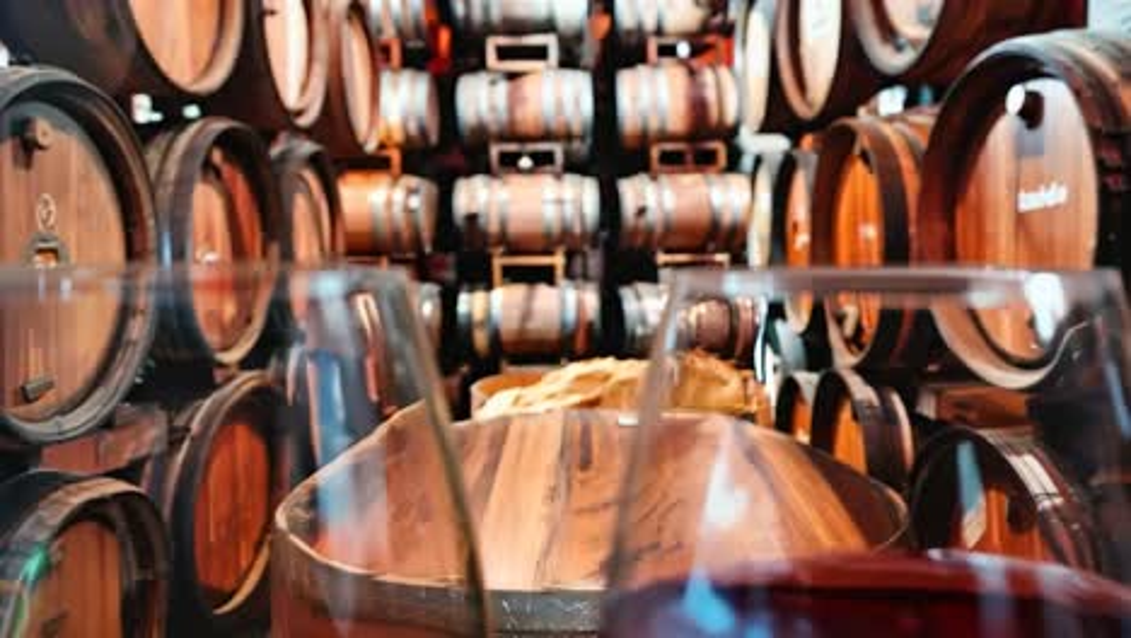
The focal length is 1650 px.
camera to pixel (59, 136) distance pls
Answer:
About 324 centimeters.
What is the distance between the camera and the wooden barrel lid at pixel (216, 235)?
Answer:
About 408 centimeters.
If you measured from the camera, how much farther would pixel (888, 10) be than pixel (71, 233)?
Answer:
About 101 centimeters.
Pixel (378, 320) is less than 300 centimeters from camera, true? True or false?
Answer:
True.
